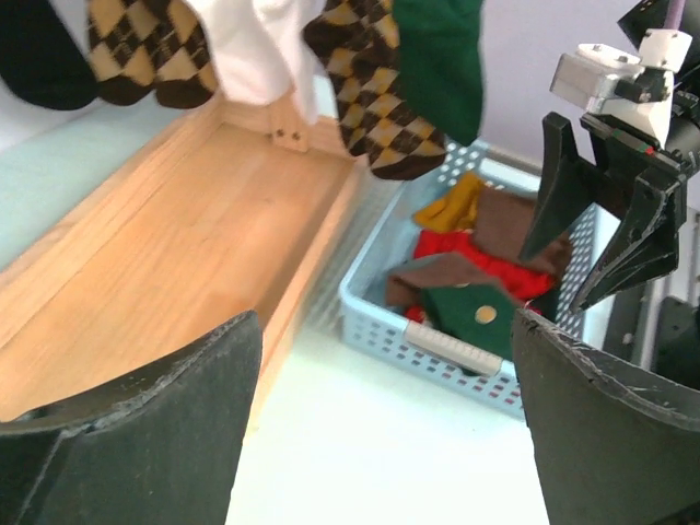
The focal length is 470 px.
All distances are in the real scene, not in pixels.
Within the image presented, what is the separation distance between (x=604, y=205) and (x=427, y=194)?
0.26 meters

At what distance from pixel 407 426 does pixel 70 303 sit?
1.068 feet

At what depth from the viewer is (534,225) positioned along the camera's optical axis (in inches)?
14.43

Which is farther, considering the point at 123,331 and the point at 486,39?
the point at 486,39

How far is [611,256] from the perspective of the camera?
305mm

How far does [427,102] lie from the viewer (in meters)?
0.39

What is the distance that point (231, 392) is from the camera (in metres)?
0.12

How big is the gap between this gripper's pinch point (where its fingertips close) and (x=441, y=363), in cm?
26.7

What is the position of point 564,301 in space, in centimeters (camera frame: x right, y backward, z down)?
(21.6, -45.3, 3.9)

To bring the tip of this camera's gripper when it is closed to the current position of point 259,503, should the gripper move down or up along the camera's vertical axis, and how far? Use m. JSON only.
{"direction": "down", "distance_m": 0.162}

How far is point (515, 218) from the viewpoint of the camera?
544 mm

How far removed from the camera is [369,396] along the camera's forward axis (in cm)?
42.0

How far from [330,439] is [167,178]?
36.1 cm

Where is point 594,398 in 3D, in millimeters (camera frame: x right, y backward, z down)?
(46, -85, 26)

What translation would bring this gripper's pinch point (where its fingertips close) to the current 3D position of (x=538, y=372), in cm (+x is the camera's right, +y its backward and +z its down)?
(3.7, 3.1, 1.0)

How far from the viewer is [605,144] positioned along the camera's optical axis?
0.30 m

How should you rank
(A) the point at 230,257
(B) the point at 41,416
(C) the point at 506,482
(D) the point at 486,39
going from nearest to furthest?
(B) the point at 41,416 < (C) the point at 506,482 < (A) the point at 230,257 < (D) the point at 486,39

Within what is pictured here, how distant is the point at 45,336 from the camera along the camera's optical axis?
42.7cm

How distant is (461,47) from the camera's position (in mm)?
336

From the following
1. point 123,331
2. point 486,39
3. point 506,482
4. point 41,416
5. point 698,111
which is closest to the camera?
point 41,416

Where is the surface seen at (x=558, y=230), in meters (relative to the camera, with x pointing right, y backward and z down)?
(0.173, -0.376, -0.027)

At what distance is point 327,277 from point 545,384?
39.6 cm

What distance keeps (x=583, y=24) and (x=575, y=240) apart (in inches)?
11.68

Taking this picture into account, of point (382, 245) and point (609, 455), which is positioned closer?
point (609, 455)

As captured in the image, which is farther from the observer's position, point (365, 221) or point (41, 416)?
point (365, 221)

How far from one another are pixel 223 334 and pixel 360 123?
39.1 centimetres

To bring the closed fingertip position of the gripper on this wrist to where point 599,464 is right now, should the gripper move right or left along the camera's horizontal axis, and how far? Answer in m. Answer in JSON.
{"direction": "right", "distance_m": 0.034}
